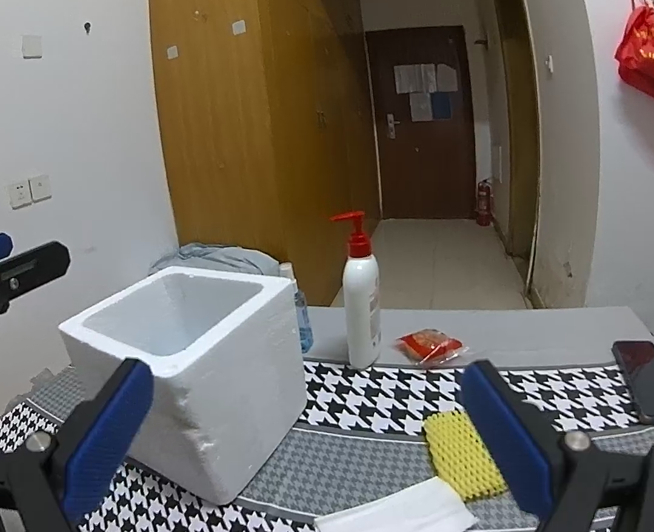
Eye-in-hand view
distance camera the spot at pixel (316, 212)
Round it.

It's 200 cm away.

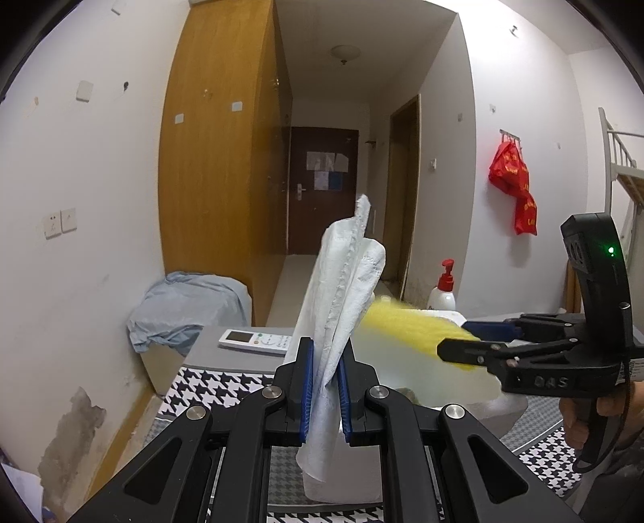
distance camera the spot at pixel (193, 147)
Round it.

It's 110 cm away.

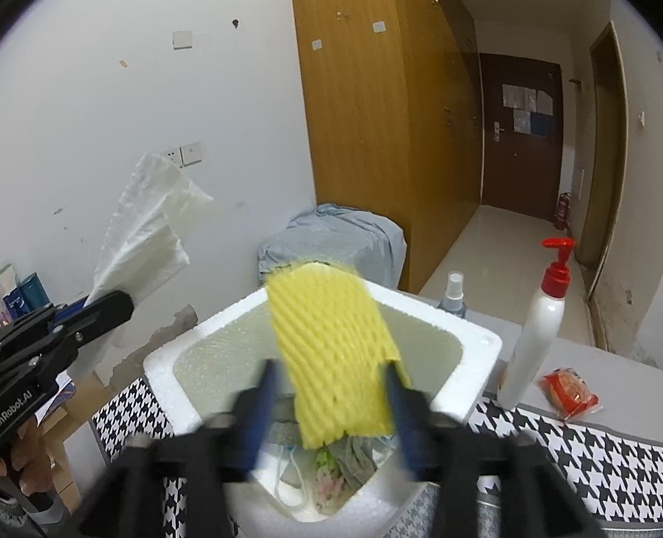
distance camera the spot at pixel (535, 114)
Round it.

It's 230 cm away.

